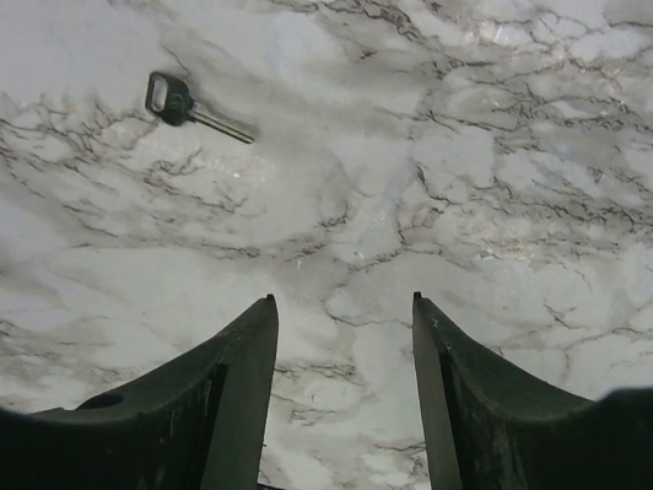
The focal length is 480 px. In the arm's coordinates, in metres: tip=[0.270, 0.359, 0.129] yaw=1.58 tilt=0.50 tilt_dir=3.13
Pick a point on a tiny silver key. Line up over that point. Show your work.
Tiny silver key: at (168, 101)
Spot straight below the gripper: (349, 206)
Gap right in the picture ≈ -0.083 m
Gap up in the picture ≈ 0.055 m
Picture right, in the arm's axes = (cos(yaw), sin(yaw)) = (cos(1.58), sin(1.58)) = (-0.009, 1.000)
Picture up, in the arm's axes = (-sin(yaw), cos(yaw)) = (-1.000, -0.009)
Move = gap right * picture right + gap up * picture up = -0.083 * (-0.009, 1.000) + 0.055 * (-1.000, -0.009) = (-0.054, -0.083) m
New position = tip + move = (0.270, 0.359) + (-0.054, -0.083) = (0.216, 0.276) m
Distance to move = sqrt((-0.054)^2 + (-0.083)^2) = 0.099 m
Lined up before the move (within 0.02 m)? 0.099 >= 0.02, so no
